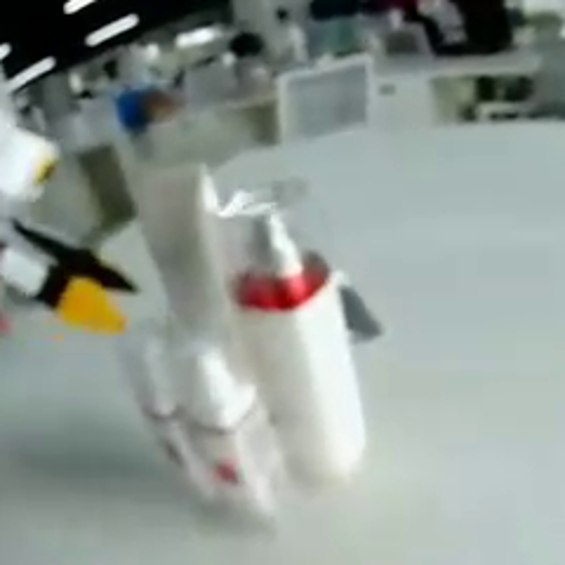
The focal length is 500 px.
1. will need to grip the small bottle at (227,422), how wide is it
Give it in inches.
I'd put it at 1.5in.
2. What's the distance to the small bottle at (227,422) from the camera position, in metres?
Its depth is about 0.223m.
